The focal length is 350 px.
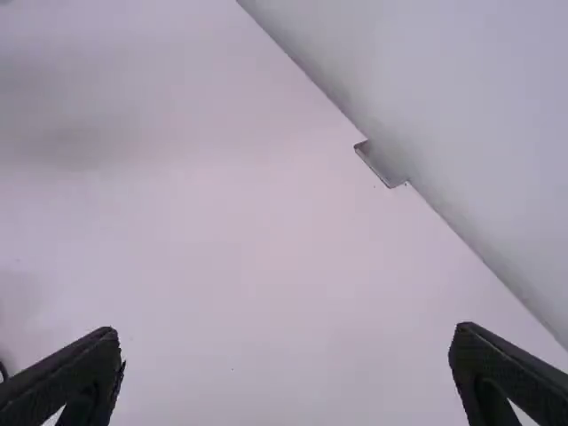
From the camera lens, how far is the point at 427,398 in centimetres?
25.4

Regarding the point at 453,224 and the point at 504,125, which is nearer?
the point at 504,125

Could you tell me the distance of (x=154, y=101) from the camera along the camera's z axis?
1.105 feet

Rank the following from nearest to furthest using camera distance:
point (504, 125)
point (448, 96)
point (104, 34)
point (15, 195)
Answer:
point (15, 195), point (504, 125), point (448, 96), point (104, 34)

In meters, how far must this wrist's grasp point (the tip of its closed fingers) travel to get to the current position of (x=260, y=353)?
0.154

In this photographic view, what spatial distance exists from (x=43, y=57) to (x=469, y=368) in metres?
0.410

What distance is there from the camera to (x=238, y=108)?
14.41 inches

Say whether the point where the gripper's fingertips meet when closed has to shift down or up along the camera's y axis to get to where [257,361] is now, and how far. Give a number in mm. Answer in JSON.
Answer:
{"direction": "down", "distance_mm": 62}

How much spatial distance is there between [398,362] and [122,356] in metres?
0.194

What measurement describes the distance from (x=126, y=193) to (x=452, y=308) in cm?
29.2

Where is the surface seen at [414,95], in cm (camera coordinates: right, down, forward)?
(13.5, -12.8, 36.4)

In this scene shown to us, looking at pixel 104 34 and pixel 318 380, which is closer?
pixel 318 380

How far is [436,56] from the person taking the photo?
334 mm

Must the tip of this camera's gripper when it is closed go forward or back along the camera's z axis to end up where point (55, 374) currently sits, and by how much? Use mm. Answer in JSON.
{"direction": "back", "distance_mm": 26}

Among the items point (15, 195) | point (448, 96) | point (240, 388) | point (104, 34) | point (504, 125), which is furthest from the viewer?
point (104, 34)

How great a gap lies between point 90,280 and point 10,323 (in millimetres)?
47

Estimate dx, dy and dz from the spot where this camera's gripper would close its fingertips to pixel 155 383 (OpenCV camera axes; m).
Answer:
(-0.079, 0.066, 0.114)

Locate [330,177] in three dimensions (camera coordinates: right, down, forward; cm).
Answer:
(4.6, -4.0, 35.1)

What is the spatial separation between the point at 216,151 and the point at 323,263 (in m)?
0.142

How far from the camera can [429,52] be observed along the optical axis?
0.338m

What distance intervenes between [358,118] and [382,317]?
0.821 ft

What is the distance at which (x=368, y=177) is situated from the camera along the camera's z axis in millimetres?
368

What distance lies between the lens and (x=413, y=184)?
400 millimetres

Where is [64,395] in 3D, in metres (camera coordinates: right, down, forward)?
(-0.046, 0.037, 0.071)

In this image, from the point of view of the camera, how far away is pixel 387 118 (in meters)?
0.398

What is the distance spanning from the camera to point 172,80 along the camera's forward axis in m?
0.360

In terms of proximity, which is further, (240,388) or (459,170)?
(459,170)
